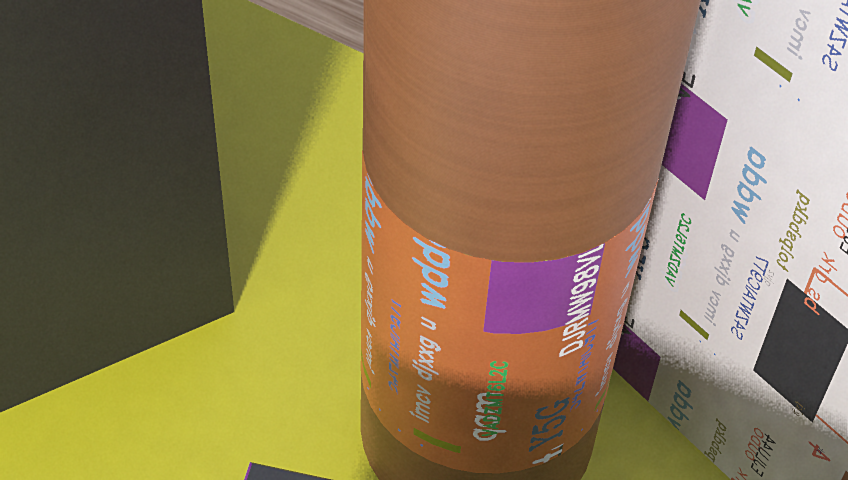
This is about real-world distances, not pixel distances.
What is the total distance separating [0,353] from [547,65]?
0.875 ft

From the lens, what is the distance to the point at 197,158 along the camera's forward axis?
514 millimetres

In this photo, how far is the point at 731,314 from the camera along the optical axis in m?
0.497

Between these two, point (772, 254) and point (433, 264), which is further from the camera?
point (772, 254)

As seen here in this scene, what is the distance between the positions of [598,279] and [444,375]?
0.203ft

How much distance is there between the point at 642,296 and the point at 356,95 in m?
0.191

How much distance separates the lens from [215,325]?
586mm

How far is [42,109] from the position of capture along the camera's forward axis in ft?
1.511

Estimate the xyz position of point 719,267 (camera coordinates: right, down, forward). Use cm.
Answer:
(9.7, 0.9, 49.0)

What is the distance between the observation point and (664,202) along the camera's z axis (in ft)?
1.628

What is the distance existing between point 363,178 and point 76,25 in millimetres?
97

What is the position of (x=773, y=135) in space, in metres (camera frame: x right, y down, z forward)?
(0.102, -0.031, 0.436)

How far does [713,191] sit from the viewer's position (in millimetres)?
472

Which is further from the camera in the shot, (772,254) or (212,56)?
(212,56)

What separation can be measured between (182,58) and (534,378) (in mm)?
151

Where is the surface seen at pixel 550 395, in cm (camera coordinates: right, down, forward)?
(4.0, 4.9, 47.2)

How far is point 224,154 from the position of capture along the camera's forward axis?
643mm

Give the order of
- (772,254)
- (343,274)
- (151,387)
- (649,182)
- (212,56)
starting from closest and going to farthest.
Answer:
(649,182) < (772,254) < (151,387) < (343,274) < (212,56)

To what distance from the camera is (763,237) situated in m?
0.463

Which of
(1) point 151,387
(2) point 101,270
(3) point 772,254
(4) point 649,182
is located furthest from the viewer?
(1) point 151,387

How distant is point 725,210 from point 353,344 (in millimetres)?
173

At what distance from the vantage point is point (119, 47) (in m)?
0.459
